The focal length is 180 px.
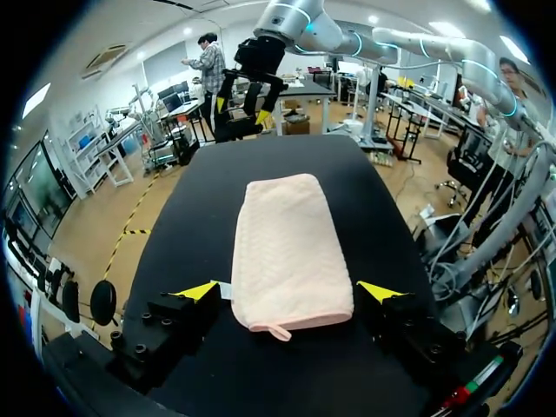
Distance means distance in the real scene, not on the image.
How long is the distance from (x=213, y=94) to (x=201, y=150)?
150.6cm

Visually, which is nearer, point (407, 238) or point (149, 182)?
point (407, 238)

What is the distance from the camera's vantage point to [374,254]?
34.0 cm

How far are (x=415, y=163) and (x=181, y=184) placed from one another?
2.397 meters

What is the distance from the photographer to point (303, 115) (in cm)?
204.9

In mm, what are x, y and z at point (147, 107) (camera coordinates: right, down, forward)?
(-2095, -1641, 1837)

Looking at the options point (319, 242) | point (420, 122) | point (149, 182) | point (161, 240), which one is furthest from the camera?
point (149, 182)

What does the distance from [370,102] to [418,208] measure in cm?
138.0

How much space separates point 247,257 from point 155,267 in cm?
23.6

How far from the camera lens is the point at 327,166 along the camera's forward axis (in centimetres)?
55.3

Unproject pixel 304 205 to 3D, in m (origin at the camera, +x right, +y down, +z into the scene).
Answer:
(0.041, -0.021, 0.391)

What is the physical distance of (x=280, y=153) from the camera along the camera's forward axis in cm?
62.5

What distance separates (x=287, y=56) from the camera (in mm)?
3062

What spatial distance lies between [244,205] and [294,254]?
0.571ft

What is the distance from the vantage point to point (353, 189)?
1.560 ft

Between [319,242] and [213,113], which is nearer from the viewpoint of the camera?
[319,242]

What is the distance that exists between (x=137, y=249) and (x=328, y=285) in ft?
5.502

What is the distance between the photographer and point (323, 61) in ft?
10.227

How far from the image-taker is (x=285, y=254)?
1.031 ft

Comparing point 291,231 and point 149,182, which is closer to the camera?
point 291,231

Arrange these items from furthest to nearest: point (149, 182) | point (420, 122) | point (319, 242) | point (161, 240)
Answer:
1. point (149, 182)
2. point (420, 122)
3. point (161, 240)
4. point (319, 242)

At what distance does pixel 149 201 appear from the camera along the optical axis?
5.397ft

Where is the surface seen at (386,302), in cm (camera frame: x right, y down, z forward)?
(4.8, 4.2, 7.1)
